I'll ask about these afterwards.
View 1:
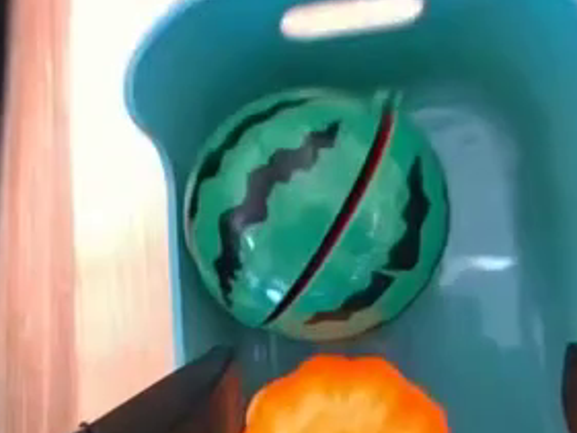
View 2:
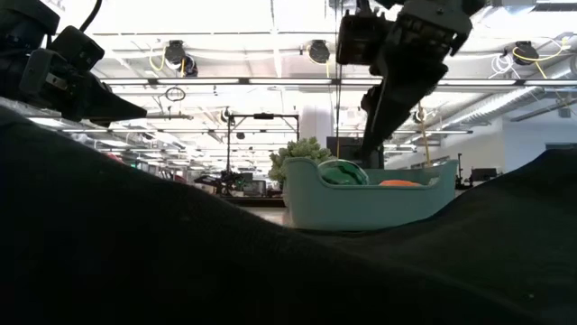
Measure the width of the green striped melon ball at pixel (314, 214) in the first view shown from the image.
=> Looks like 57 millimetres.
